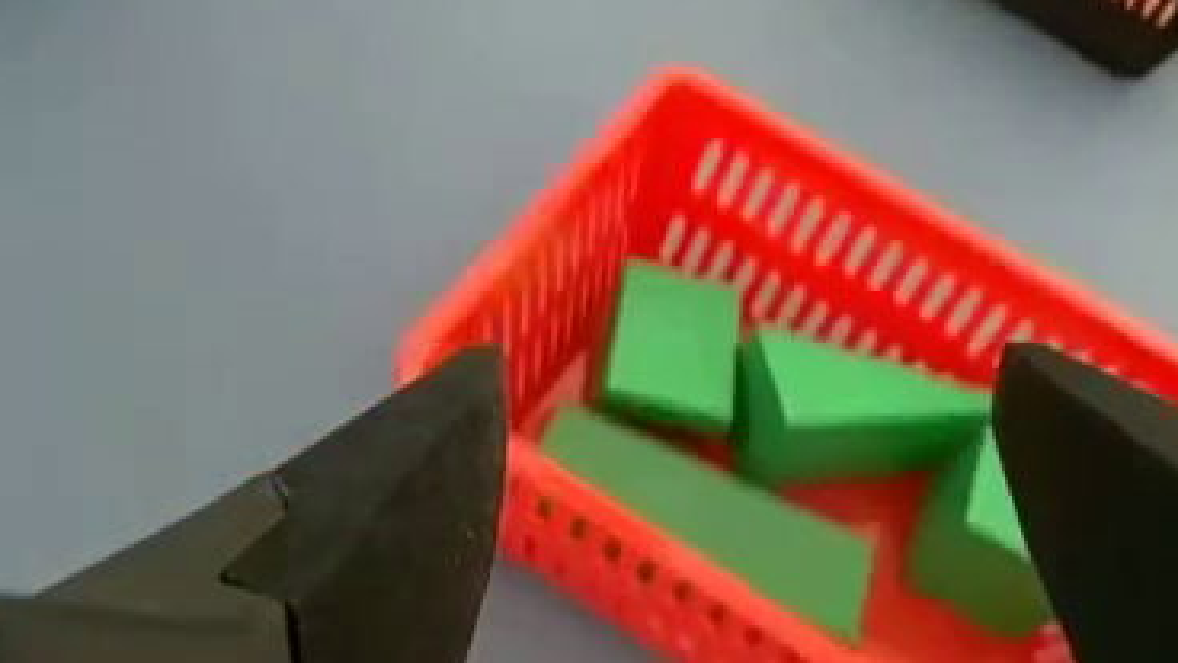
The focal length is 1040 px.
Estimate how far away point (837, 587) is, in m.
0.213
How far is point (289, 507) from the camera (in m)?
0.068
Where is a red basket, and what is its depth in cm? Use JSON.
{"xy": [699, 187], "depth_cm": 25.9}
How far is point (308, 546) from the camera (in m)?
0.063
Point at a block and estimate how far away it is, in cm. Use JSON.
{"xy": [785, 549], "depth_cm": 21.7}
